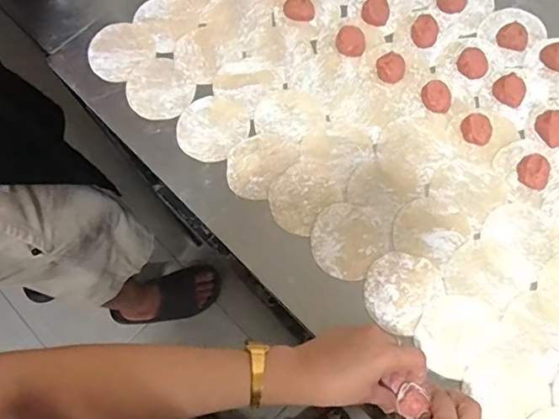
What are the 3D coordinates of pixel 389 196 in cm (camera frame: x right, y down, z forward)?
(12.1, -1.4, 54.9)

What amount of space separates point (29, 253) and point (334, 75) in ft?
1.59

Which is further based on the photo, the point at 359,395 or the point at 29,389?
the point at 359,395

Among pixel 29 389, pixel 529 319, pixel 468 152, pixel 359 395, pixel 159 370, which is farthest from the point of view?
pixel 468 152

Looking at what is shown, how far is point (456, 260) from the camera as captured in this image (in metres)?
0.52

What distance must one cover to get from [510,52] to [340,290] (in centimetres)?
35.6

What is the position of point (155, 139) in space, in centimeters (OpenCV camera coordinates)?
(-14.5, -8.2, 58.4)

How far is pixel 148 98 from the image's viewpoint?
596 millimetres

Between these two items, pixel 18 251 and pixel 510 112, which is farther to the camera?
pixel 18 251

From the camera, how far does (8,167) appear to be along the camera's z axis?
60.3 cm

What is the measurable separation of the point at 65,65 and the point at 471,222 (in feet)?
1.68

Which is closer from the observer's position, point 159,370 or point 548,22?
point 159,370

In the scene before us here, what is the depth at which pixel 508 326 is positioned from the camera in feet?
1.63

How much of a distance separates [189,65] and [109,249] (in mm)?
397

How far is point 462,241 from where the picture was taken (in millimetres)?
527

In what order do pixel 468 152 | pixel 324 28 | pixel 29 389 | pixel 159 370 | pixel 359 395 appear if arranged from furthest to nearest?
1. pixel 324 28
2. pixel 468 152
3. pixel 359 395
4. pixel 159 370
5. pixel 29 389

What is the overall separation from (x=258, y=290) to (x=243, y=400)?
0.48 meters

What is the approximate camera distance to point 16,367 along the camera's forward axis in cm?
31.4

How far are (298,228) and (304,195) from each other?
38 mm

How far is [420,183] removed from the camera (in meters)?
0.55

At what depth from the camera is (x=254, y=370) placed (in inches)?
15.57

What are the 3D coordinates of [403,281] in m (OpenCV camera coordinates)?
(0.129, 0.075, 0.517)

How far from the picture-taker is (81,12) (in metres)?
0.64
